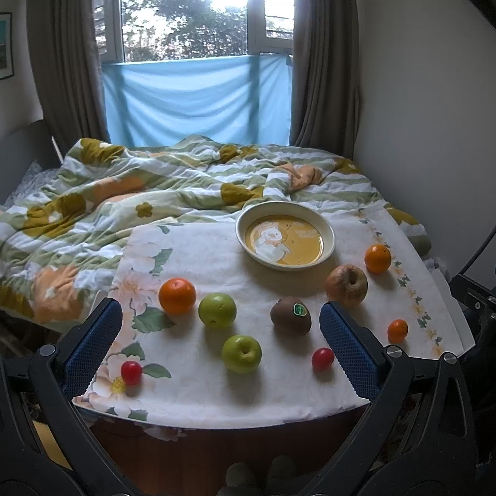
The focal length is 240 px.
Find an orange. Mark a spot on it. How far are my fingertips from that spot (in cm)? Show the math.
Where the fingertips would meet: pixel (222, 294), depth ≈ 13.1 cm
Orange: pixel (177, 293), depth ≈ 33.0 cm
Forward = object depth - fingertip depth = 33.0 - 13.1 = 19.9 cm
Right of the fingertips ≈ -6.5 cm
Down from the fingertips ≈ 5.3 cm
Distance = √(forward² + right² + down²) = √(19.9² + (-6.5)² + 5.3²) = 21.6 cm
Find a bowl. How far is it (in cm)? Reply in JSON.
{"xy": [281, 240], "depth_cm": 46.5}
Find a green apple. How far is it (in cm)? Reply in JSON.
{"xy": [241, 352], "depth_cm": 25.8}
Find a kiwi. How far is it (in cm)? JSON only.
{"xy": [290, 316], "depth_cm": 29.9}
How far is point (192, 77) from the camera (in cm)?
130.4
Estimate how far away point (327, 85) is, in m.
1.191
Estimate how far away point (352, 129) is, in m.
1.282
